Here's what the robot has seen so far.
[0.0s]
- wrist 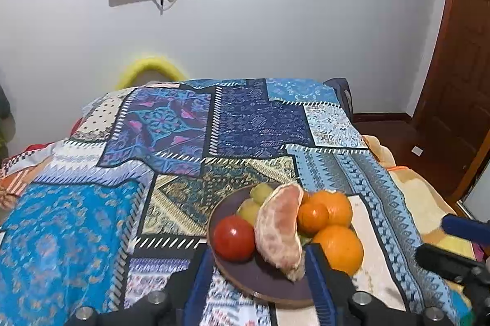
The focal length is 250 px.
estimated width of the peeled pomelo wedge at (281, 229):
4.7 cm
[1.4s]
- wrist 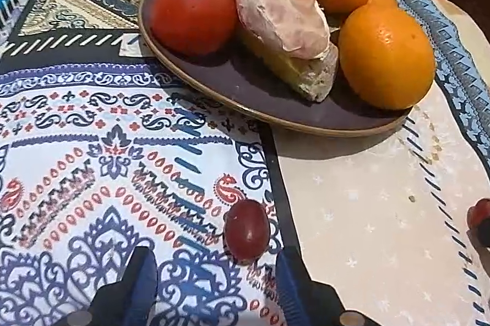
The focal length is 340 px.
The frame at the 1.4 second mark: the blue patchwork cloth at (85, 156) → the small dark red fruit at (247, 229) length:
8.4 cm
